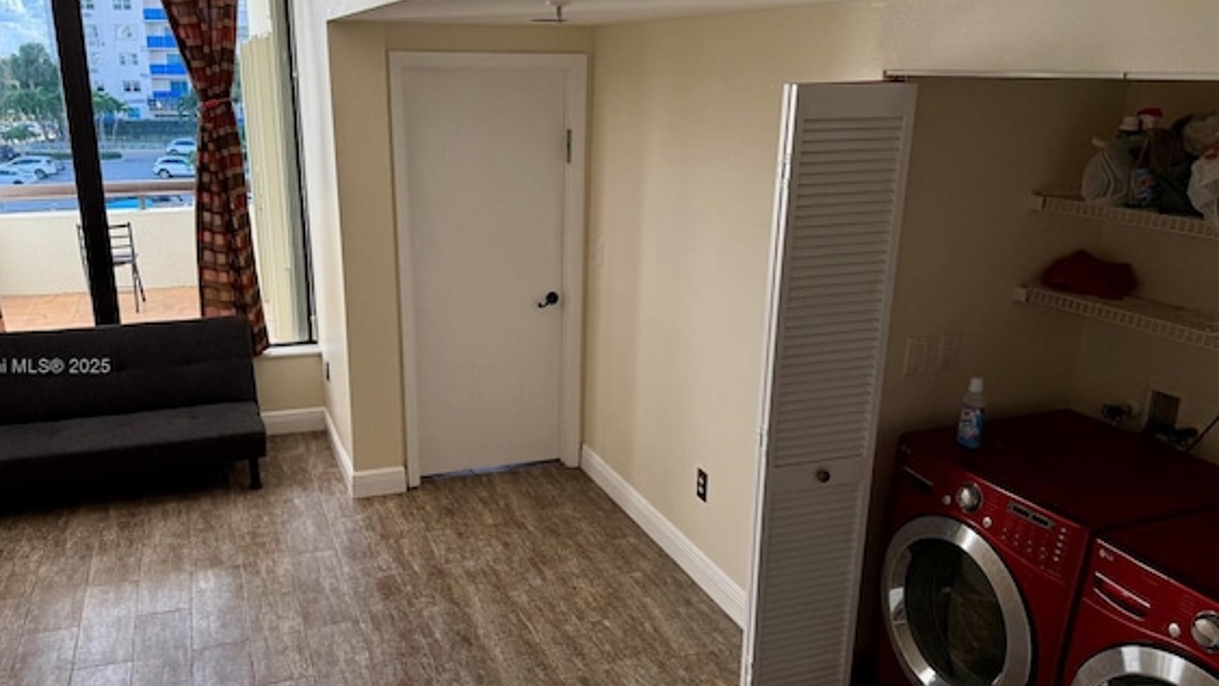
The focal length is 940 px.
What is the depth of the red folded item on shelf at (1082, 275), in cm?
261.7
